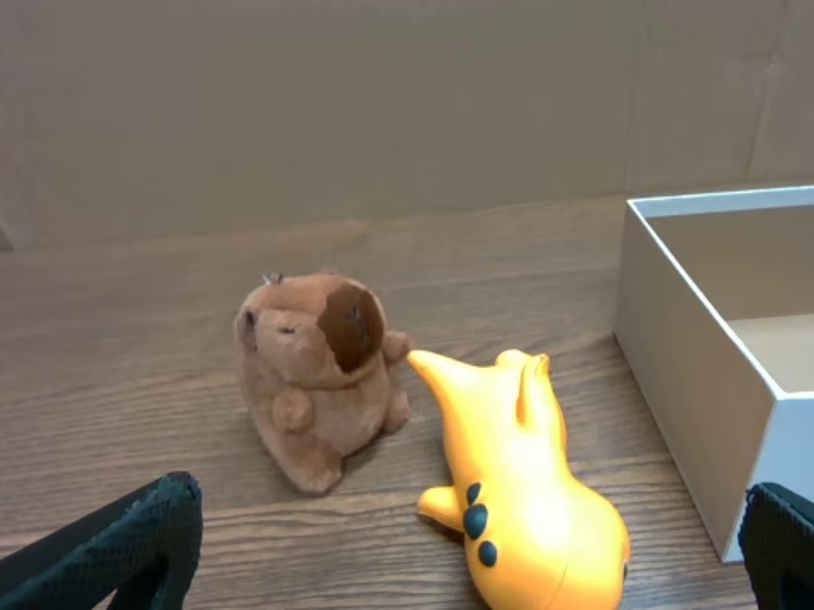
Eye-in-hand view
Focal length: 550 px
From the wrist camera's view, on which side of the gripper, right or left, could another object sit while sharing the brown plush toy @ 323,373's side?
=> left
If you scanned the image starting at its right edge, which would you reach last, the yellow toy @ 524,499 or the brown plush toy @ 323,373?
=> the brown plush toy
